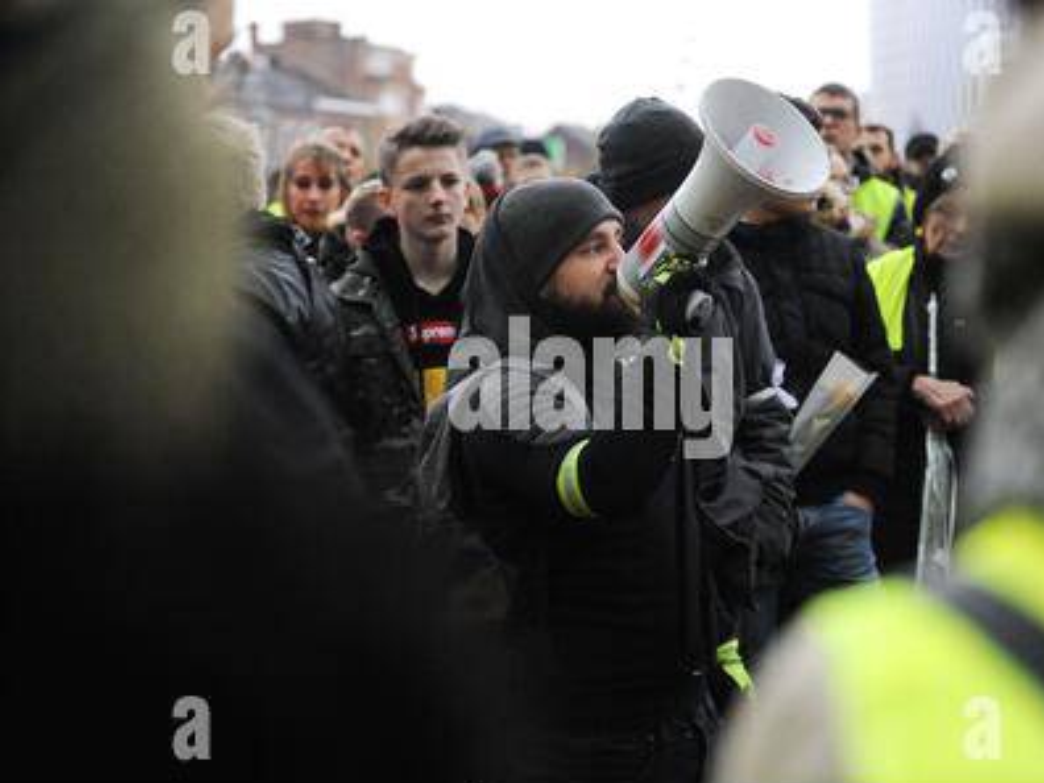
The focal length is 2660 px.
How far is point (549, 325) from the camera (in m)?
3.857
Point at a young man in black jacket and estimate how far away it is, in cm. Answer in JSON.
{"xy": [581, 502], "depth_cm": 359.6}
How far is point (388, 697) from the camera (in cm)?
234.7
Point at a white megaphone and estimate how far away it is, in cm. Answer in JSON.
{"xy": [728, 180], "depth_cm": 387.9}
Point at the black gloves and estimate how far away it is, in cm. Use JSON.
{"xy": [678, 299], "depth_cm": 368.8}
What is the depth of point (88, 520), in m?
2.321
